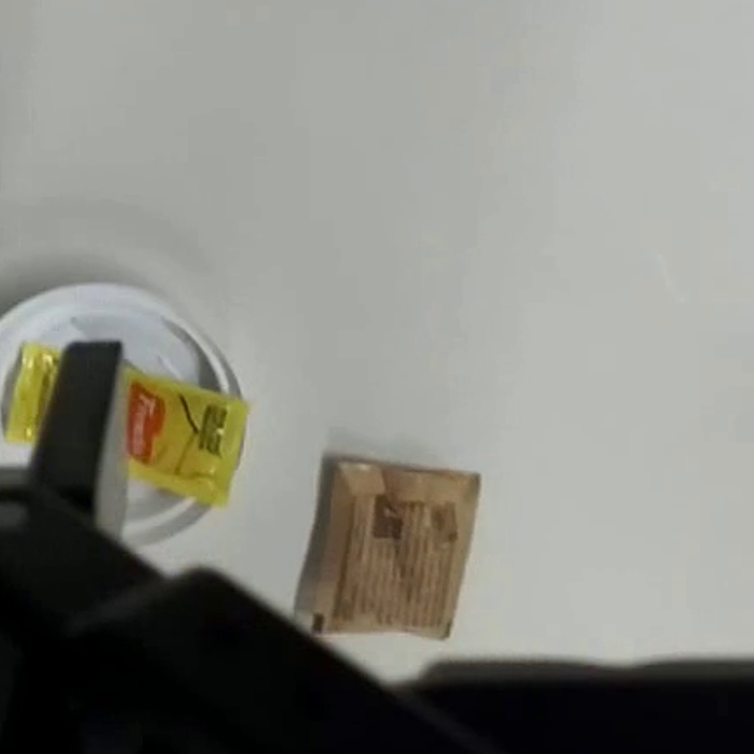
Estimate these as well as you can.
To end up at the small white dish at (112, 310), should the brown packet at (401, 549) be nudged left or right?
left
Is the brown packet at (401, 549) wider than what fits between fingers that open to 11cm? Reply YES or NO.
NO.
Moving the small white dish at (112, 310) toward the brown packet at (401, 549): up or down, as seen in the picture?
down
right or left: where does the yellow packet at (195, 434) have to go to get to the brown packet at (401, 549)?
right
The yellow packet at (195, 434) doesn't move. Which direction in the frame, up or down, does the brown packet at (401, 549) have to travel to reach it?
up
